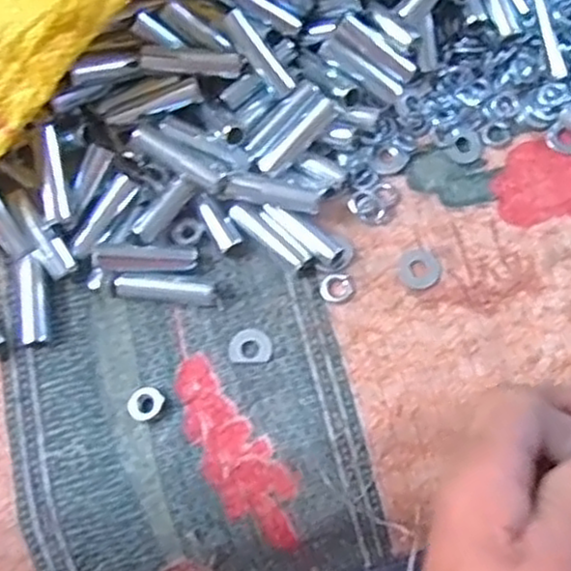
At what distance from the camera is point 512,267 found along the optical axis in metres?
0.316

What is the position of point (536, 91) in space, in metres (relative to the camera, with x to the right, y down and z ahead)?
(0.123, -0.095, 0.336)

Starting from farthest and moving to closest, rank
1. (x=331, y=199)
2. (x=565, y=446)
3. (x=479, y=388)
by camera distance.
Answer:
1. (x=331, y=199)
2. (x=479, y=388)
3. (x=565, y=446)

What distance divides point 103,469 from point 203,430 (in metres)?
0.042

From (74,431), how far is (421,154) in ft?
0.650

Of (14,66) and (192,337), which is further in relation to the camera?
(192,337)

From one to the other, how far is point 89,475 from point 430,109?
222 millimetres

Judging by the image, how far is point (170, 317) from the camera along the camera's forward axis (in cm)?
32.3

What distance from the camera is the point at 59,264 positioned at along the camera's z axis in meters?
0.320

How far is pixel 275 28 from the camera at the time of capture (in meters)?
0.327

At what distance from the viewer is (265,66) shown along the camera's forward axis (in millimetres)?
317

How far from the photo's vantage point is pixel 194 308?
32.2cm

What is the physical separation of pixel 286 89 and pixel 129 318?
124mm

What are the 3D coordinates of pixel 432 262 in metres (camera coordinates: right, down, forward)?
(0.067, -0.011, 0.320)

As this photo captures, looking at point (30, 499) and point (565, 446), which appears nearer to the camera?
point (565, 446)

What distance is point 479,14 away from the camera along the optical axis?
326 millimetres

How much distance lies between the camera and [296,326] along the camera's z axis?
317 mm

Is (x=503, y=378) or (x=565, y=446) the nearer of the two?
(x=565, y=446)

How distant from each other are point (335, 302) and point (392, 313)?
2.6 cm

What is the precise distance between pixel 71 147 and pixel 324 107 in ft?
0.371

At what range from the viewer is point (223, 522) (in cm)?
30.3

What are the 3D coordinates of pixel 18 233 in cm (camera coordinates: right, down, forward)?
(-11.5, -2.3, 32.0)

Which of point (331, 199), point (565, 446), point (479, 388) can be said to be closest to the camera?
point (565, 446)
